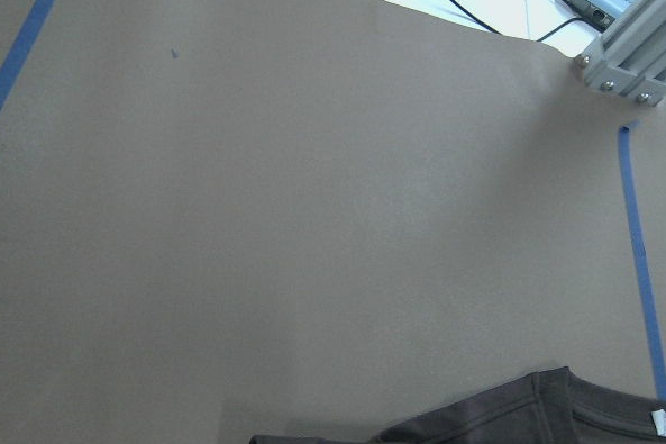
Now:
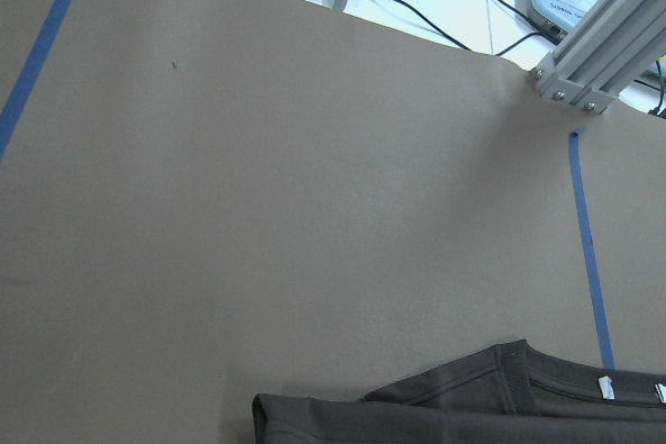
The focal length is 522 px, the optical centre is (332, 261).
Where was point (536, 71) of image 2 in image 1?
[581, 58]
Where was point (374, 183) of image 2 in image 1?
[396, 185]
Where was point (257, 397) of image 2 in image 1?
[254, 439]
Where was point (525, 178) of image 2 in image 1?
[568, 179]
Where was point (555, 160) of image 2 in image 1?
[602, 158]
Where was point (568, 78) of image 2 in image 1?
[619, 65]
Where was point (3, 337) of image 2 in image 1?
out of view
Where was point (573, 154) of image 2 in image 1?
[623, 151]
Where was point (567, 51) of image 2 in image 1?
[618, 35]
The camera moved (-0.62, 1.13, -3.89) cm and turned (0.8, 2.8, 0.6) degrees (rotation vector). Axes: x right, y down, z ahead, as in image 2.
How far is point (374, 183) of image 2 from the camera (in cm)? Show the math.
Same point in image 1: (396, 185)
Lens distortion: small
Corrected for the turn = (396, 185) rotated by (-0.8, -2.8, -0.6) degrees = (369, 192)
Shift in y = 192 − 183 = 9 px, too small to triangulate
Depth by eye ≈ 36.0 cm
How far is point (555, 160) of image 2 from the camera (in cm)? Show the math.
Same point in image 1: (602, 158)
Lens distortion: small
Corrected for the turn = (602, 158) rotated by (-0.8, -2.8, -0.6) degrees = (569, 165)
Shift in x = 569 − 555 = 14 px
Pixels from centre = 569 − 332 = 237 px
Depth = (focal length × move right − pixels from centre × move ahead) / shift = (522 × (-0.62) − 237 × (-3.89)) / 14 = (-323.64 − (-921.93)) / 14 = 598.29 / 14 = 42.7 cm
